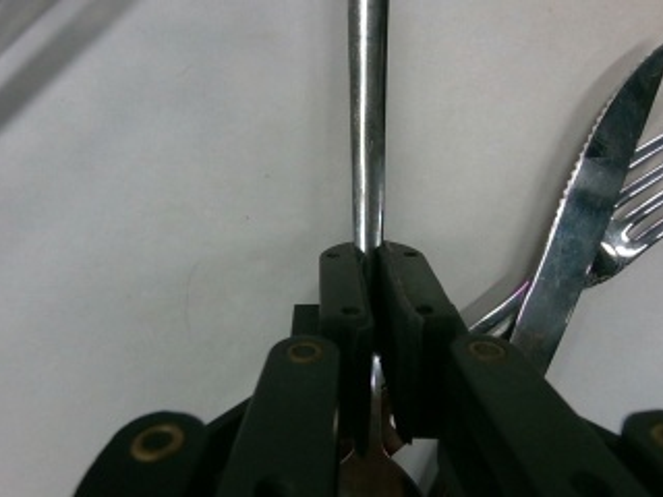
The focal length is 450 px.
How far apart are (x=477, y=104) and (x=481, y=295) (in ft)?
0.163

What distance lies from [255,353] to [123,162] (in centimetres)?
5.9

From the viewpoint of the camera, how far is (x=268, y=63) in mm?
115

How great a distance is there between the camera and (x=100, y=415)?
0.116 meters

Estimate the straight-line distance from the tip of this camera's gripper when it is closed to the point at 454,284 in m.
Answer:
0.023

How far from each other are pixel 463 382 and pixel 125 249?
0.294ft

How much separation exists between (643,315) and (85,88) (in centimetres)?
15.7

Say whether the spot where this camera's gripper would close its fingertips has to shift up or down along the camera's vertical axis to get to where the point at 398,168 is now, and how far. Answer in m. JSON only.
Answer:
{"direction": "up", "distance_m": 0.028}

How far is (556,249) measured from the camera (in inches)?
4.44

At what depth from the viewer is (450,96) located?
116 millimetres

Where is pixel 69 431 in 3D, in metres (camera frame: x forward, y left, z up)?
(0.116, 0.068, -0.048)

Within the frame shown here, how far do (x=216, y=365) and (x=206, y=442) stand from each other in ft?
0.210

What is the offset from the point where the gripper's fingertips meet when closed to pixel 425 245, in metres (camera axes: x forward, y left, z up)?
(0.004, -0.015, 0.008)

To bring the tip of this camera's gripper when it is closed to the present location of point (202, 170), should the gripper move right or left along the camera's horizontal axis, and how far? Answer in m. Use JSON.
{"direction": "left", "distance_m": 0.043}

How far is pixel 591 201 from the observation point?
0.113 metres

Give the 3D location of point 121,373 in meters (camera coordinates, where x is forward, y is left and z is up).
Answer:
(0.116, 0.054, -0.032)

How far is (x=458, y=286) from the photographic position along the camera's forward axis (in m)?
0.118

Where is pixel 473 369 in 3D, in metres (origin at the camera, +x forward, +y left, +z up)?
(0.065, -0.020, -0.017)

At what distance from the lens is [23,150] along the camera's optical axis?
113mm

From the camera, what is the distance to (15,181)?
0.371 feet

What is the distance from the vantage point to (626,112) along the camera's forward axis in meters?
0.112

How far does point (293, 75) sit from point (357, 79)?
0.018 meters
